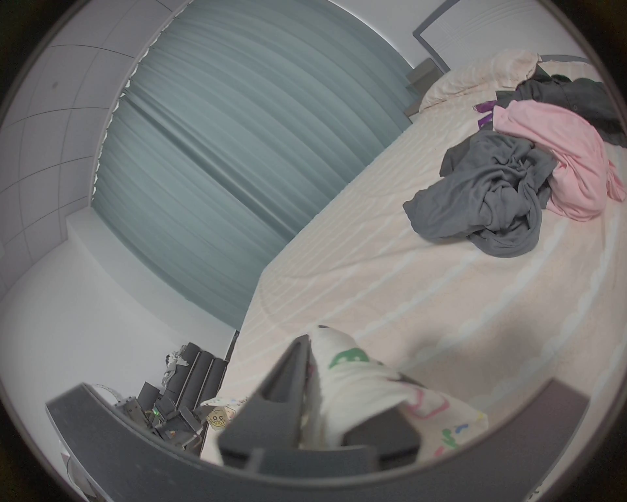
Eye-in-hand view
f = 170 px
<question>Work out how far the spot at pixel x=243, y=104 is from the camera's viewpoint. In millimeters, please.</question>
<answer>956 millimeters.</answer>
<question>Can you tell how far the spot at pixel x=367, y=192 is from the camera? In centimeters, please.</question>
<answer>62.7 centimeters.</answer>
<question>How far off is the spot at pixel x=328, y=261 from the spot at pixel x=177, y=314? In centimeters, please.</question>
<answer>212.6 centimeters.</answer>
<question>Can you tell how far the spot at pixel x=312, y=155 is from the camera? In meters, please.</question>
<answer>1.156 meters.</answer>
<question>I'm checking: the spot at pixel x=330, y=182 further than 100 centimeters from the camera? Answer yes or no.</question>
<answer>Yes.</answer>
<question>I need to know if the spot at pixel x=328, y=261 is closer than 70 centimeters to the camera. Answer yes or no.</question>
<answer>Yes.</answer>
